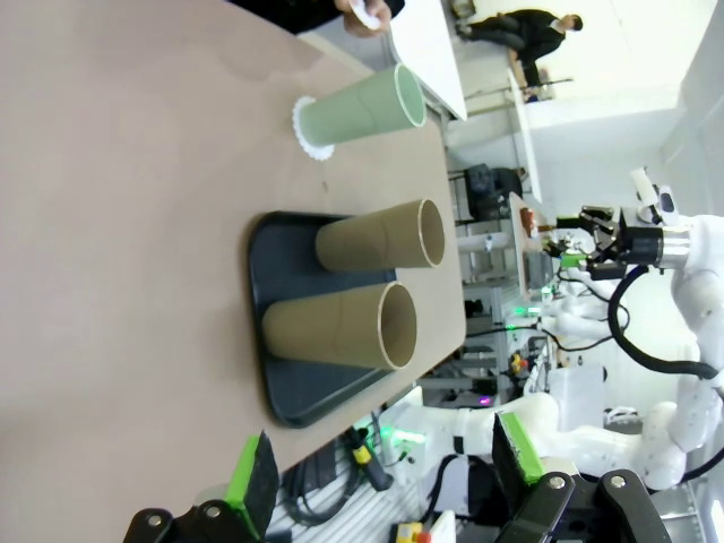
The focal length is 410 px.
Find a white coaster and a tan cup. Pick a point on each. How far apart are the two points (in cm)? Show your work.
White coaster: pixel (320, 153), depth: about 57.9 cm
Tan cup: pixel (363, 327), depth: about 36.5 cm
Difference across the image: about 23.3 cm
Depth difference = 57.9 - 36.5 = 21.4 cm
Total distance = sqrt(difference across the image^2 + depth difference^2) = sqrt(23.3^2 + 21.4^2) = 31.6 cm
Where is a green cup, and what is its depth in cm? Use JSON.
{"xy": [382, 104], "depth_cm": 47.2}
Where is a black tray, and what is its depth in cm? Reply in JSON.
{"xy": [306, 390], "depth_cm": 50.6}
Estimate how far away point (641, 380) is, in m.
3.768
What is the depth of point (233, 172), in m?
0.434
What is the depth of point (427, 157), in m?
0.953
